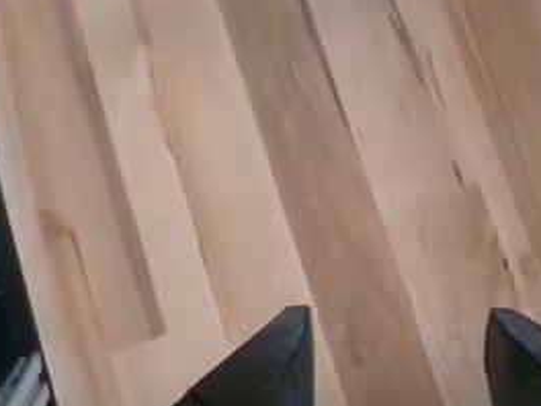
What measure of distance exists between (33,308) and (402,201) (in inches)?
9.43

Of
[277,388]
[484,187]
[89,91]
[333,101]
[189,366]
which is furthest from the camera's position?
[89,91]

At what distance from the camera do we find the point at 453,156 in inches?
10.12

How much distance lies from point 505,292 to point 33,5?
0.307m

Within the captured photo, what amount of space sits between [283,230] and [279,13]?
0.098m

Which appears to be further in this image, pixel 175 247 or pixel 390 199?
pixel 175 247

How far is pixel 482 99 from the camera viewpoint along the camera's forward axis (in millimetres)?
251

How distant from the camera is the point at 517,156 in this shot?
0.243 metres

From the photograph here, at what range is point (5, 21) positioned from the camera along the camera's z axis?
412 mm

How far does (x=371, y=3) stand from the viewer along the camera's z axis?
277mm

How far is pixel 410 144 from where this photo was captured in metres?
0.268

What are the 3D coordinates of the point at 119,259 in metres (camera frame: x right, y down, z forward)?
(-0.078, 0.030, 0.361)

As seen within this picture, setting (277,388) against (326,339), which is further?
(326,339)

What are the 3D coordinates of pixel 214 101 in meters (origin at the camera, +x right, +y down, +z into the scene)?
(-0.026, -0.048, 0.325)

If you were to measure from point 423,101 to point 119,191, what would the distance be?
0.173 m

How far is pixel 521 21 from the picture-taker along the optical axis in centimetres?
24.2

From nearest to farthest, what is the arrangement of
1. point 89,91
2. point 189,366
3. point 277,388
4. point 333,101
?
point 277,388
point 333,101
point 189,366
point 89,91

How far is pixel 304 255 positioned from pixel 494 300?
0.087m

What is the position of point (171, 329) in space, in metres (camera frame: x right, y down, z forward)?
(-0.049, 0.064, 0.341)

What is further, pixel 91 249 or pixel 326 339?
pixel 91 249

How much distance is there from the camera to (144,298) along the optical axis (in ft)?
1.151

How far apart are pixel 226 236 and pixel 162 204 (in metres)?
0.043

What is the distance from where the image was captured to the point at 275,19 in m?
0.305
